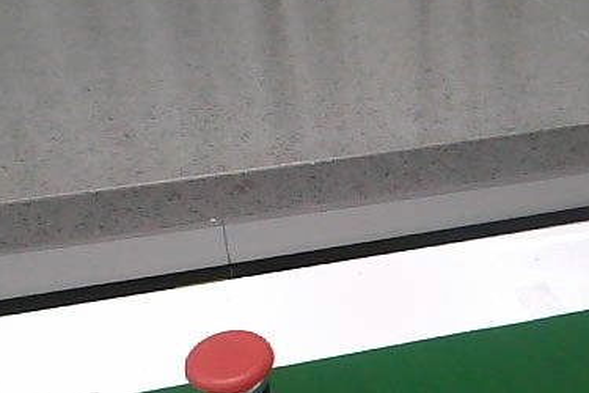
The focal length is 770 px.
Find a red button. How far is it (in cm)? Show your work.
Location: (230, 363)
Opposite edges: (186, 363), (272, 363)
Size in pixels = 272 - 186 = 86 px
Actual size ~ 3.5 cm
Distance from the camera = focal length * actual size / size in pixels = 770 * 3.5 / 86 = 31.3 cm
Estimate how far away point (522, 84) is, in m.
0.674
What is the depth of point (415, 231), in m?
0.646
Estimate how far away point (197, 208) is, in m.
0.590
